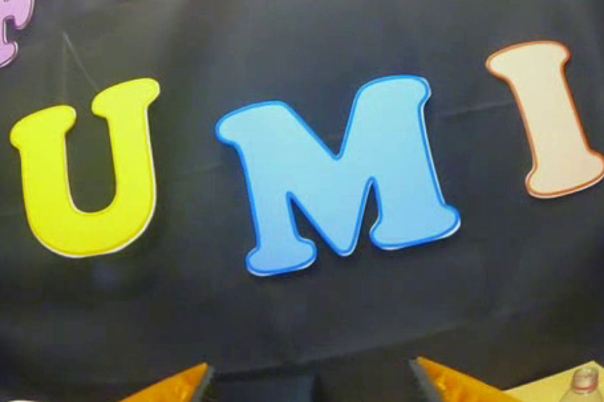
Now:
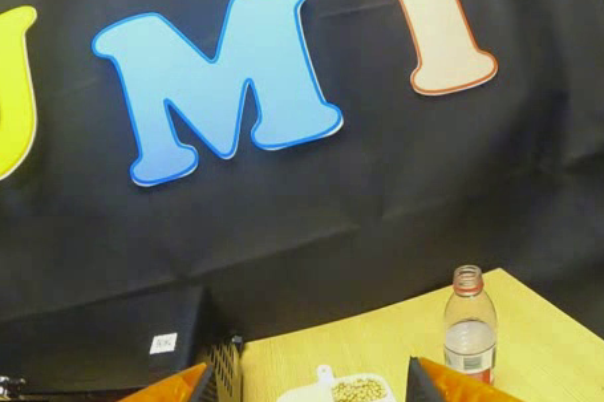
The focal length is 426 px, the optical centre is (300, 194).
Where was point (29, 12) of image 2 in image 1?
[152, 86]
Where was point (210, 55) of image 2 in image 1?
[335, 150]
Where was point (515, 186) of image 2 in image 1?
out of view
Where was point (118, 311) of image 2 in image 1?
[224, 394]
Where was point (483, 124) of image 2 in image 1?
[591, 224]
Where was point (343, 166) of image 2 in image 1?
[456, 265]
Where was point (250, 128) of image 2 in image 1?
[369, 226]
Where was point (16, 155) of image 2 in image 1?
[131, 231]
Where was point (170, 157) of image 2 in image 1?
[288, 250]
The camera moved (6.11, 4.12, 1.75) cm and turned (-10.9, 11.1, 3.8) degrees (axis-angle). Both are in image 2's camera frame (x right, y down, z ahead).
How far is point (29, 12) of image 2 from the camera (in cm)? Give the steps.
In image 1: (152, 86)
Lens distortion: too large to triangulate
Depth by eye ≈ 57.0 cm
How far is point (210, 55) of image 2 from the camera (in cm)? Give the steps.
In image 1: (335, 150)
Lens distortion: too large to triangulate
Depth by eye ≈ 63.1 cm
